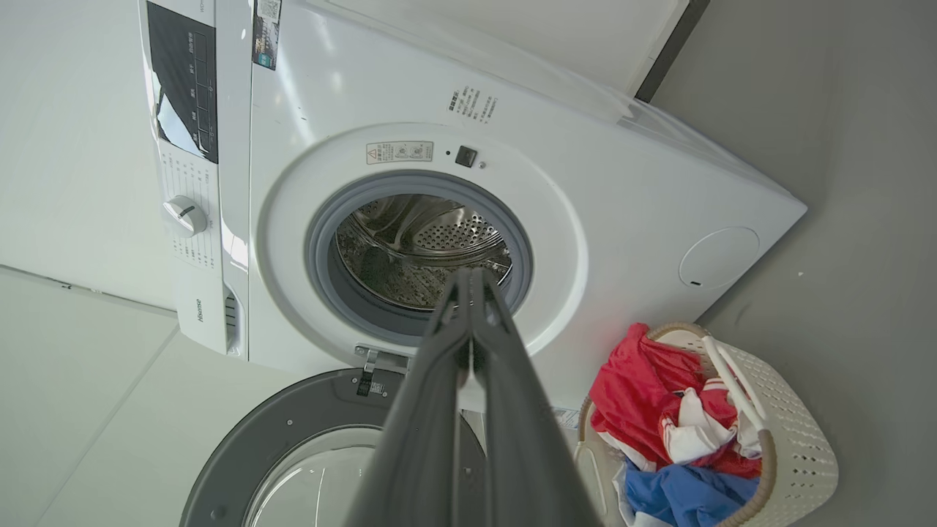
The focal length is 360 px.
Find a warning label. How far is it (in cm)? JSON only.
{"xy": [398, 151], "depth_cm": 43.2}
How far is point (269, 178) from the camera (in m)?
0.434
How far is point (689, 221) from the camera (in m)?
0.469
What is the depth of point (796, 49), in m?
0.561
